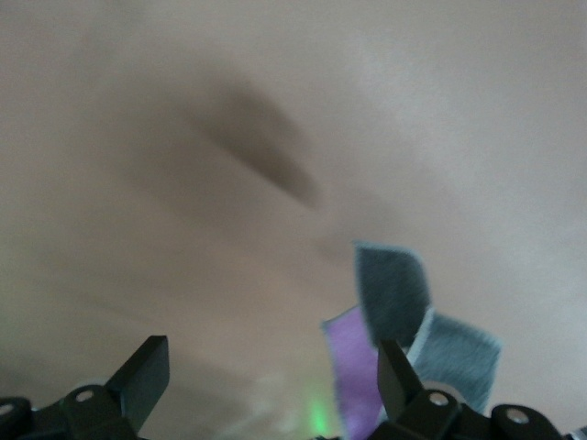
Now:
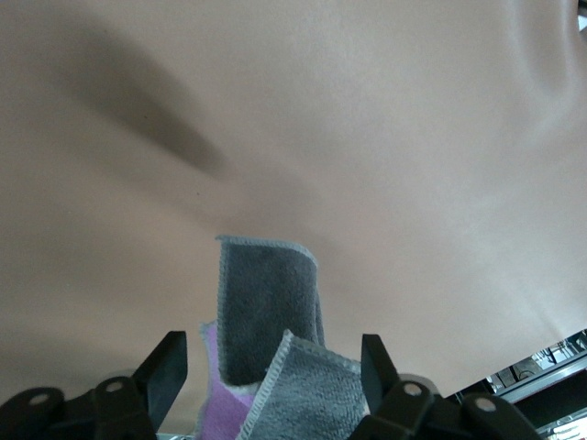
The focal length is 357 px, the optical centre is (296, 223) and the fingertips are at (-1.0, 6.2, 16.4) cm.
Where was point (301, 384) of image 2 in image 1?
[443, 349]
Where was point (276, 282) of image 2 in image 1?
[400, 279]
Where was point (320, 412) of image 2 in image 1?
[459, 374]
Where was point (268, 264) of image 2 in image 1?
[392, 265]
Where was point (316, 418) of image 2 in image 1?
[456, 379]
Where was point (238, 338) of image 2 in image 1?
[377, 320]
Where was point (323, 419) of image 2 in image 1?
[461, 380]
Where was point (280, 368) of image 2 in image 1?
[426, 335]
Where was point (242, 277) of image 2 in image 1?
[373, 274]
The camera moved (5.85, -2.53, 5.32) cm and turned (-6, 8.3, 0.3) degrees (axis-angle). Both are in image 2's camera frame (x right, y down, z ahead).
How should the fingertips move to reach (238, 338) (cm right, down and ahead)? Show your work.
Match in image 1: (377, 320)
Lens distortion: small
Corrected for the turn = (377, 320) rotated by (6, -8.3, -0.3) degrees = (323, 279)
Disparity in x = 323 − 238 = 85 px
Pixels from centre = 323 − 296 = 27 px
Depth = (focal length × move right − pixels from centre × move ahead) ÷ disparity = (357 × 5.85 − 27 × 5.32) ÷ 85 = (2088.45 − 143.64) ÷ 85 = 1944.81 ÷ 85 = 22.9 cm
Right of the camera = (x − centre x) × depth ÷ focal length = (238 − 296) × 22.9 ÷ 357 = -3.7 cm
Down from the camera = (y − centre y) × depth ÷ focal length = (338 − 223) × 22.9 ÷ 357 = 7.4 cm
Offset = (right, down, depth) − fingertips = (-3.7, 7.4, 22.9) − (-1.0, 6.2, 16.4) = (-2.7, 1.2, 6.5) cm
Would closing now pinch that exact spot? no
